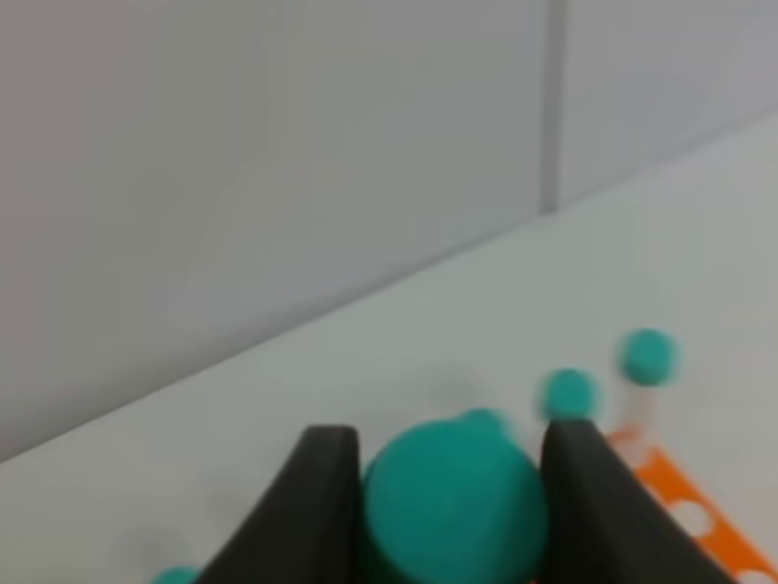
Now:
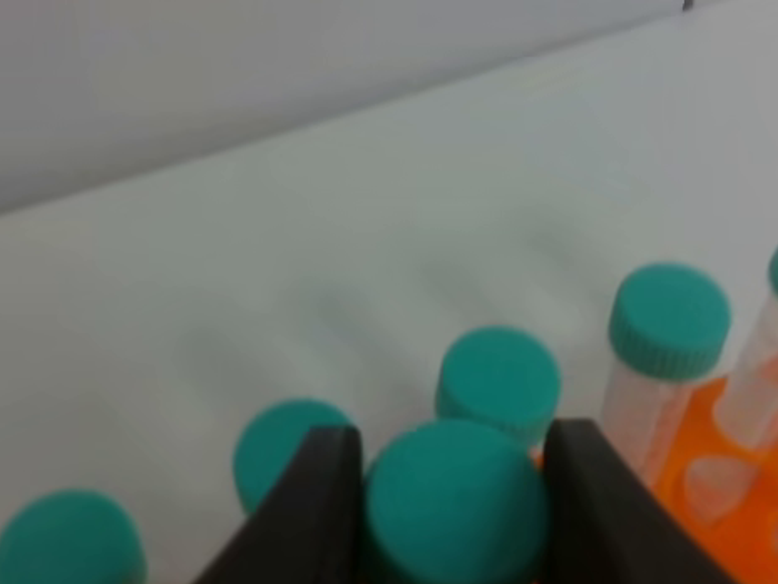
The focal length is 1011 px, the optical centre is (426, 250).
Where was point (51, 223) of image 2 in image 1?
[147, 414]
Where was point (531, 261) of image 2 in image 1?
[470, 407]
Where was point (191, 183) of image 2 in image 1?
[238, 376]
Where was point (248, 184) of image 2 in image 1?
[276, 373]
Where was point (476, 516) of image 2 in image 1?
moved
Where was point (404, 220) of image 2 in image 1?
[383, 387]
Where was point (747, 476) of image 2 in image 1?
hidden
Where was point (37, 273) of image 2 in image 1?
[143, 448]
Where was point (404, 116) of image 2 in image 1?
[378, 314]
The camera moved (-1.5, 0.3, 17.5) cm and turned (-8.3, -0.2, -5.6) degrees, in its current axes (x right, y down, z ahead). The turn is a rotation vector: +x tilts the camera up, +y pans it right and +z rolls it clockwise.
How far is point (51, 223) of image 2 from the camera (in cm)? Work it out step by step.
Same point in image 1: (147, 414)
Lens distortion: small
Corrected for the turn = (147, 414) rotated by (8.3, 0.2, 5.6) degrees = (146, 239)
Shift in x = 146 − 51 = 95 px
Pixels from centre = 146 − 426 = -280 px
Depth = (focal length × move right − pixels from centre × move ahead) / shift = (1011 × (-1.5) − (-280) × 17.5) / 95 = (-1516.5 − (-4900)) / 95 = 3383.5 / 95 = 35.6 cm
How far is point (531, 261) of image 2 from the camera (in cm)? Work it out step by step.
Same point in image 1: (470, 407)
Lens distortion: small
Corrected for the turn = (470, 407) rotated by (8.3, 0.2, 5.6) degrees = (465, 263)
Shift in x = 465 − 531 = -66 px
Pixels from centre = 465 − 426 = 39 px
Depth = (focal length × move right − pixels from centre × move ahead) / shift = (1011 × (-1.5) − 39 × 17.5) / (-66) = (-1516.5 − 682.5) / (-66) = -2199 / (-66) = 33.3 cm
